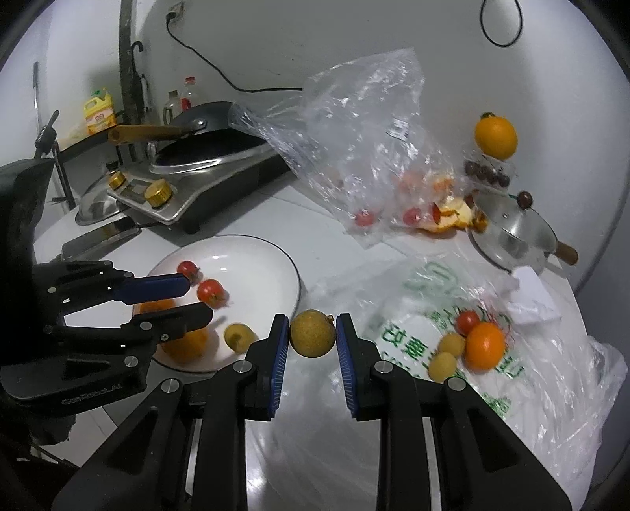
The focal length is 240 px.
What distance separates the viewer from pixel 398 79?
0.824ft

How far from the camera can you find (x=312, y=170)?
0.380 m

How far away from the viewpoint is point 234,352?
0.622ft

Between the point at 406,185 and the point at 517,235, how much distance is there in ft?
0.587

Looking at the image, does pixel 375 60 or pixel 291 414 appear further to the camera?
pixel 375 60

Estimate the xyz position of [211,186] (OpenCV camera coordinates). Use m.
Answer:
(-0.137, -0.097, 0.305)

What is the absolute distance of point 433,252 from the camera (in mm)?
309

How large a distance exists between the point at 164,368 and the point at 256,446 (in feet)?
0.367

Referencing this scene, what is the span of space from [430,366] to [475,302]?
75mm

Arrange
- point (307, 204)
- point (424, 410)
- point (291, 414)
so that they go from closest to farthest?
point (424, 410)
point (291, 414)
point (307, 204)

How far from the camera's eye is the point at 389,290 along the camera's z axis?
225mm

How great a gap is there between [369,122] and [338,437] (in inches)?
13.89

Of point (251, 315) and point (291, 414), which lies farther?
point (251, 315)

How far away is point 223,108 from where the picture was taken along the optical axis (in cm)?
43.8

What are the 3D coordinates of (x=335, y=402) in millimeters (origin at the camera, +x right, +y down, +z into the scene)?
(19, 113, 164)

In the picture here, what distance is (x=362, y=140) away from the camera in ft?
0.984

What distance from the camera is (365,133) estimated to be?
295mm

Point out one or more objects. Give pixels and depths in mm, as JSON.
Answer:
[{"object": "steel stove", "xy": [189, 185], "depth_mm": 301}, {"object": "lidded saucepan", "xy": [516, 232], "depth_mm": 244}, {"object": "dark wok", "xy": [209, 136], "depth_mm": 414}]
